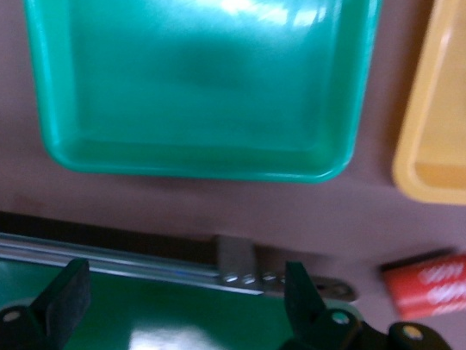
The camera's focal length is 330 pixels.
- which direction should the robot hand go, and how much, to face the green tray at (199, 59) straight on
(in centimeters)
- Approximately 0.2 centimetres to the right and 11.9 centimetres up.
- What direction, left or right, puts the gripper in line with the yellow tray at (440, 155)?
- The answer is right.
- What is the depth gap between the gripper fingertips and the yellow tray at (440, 155), along the approach direction only, in centimeters?
- 13.0 centimetres along the approach axis.
- How much farther forward along the gripper's axis is the green tray at (199, 59) than the fingertips, in centimeters?
- About 11.9 centimetres along the axis.
- Where does the yellow tray at (440, 155) lie vertically with respect to the gripper's line of approach, according to the wrist camera, in centimeters?
- It's 3.9 centimetres up.
